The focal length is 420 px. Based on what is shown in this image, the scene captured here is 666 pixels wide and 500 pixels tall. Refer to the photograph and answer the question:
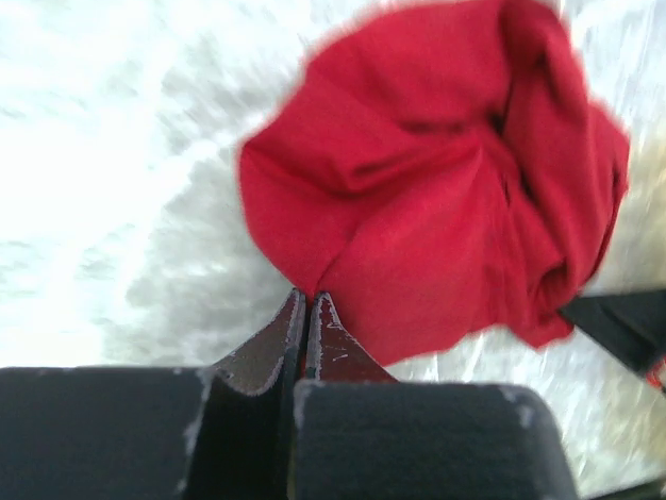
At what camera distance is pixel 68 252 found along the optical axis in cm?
22.1

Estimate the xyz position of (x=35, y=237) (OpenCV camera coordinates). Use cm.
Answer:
(-15.6, -0.6, 21.5)

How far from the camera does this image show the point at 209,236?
0.251m

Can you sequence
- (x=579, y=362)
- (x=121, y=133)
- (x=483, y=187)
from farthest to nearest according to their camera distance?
(x=579, y=362)
(x=483, y=187)
(x=121, y=133)

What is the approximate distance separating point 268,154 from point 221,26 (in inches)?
4.06

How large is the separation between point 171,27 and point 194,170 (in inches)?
3.36

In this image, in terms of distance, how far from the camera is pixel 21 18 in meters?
0.214

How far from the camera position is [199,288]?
0.814 ft

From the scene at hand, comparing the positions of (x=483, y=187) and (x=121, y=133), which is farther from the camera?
(x=483, y=187)

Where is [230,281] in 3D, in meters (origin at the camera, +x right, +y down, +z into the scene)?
(-0.063, 0.019, 0.255)

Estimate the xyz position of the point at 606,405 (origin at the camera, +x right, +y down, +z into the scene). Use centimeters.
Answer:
(26.1, 14.9, 39.5)

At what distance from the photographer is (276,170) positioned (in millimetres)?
217

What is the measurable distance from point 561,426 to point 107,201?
403mm

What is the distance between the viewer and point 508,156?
0.884 ft

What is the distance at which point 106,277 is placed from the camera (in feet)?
0.750

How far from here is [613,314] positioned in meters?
0.304

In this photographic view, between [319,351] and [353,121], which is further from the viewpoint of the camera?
[353,121]

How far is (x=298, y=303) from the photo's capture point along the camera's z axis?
0.126 metres

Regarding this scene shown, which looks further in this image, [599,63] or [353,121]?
[599,63]

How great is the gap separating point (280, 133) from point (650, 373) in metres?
0.275

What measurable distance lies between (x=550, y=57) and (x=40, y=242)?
0.995 feet

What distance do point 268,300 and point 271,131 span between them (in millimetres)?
107

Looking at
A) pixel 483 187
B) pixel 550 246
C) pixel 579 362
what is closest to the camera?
pixel 483 187
